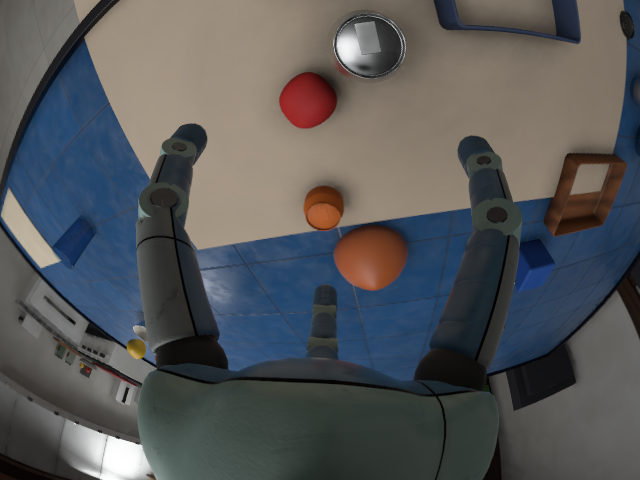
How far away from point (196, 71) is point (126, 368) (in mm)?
2926

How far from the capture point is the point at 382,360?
0.770 meters

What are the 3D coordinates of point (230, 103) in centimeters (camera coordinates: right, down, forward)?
(-10.2, -15.5, 23.7)

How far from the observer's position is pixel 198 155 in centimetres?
10.0

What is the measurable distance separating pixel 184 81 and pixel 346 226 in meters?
0.298

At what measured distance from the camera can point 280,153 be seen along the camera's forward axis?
0.922ft

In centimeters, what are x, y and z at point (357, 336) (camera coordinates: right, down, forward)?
(10.2, 26.3, 62.8)

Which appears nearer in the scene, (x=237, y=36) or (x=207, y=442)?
(x=207, y=442)

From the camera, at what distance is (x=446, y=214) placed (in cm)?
33.6

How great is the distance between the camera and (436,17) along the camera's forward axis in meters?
0.155

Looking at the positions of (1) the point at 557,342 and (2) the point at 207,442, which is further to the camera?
(1) the point at 557,342

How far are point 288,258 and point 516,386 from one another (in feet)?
6.292

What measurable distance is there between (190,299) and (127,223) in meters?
0.487

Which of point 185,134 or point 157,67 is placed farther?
point 157,67

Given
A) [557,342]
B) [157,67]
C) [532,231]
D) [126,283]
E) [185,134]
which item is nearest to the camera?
[185,134]

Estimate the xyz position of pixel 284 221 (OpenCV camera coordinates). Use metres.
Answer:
(-0.052, -0.027, 0.355)

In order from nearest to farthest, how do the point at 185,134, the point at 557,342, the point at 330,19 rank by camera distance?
1. the point at 185,134
2. the point at 330,19
3. the point at 557,342

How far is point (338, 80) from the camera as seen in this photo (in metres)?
0.218

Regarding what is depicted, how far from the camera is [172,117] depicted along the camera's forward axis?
0.244 metres

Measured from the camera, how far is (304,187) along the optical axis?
0.313 m

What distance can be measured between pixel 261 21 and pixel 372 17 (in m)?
0.133

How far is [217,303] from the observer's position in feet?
1.821

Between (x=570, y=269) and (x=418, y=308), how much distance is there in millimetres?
467
